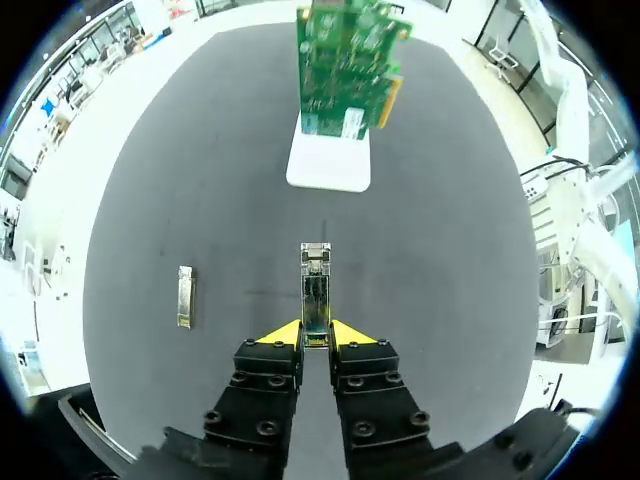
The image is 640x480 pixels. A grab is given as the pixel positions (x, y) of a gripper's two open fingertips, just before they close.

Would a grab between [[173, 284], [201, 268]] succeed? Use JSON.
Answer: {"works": true}

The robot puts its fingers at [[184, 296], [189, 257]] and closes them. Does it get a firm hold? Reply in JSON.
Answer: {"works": false, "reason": "finger_hits_object"}

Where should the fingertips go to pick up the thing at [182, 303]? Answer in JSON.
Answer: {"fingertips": [[166, 291], [211, 297]]}

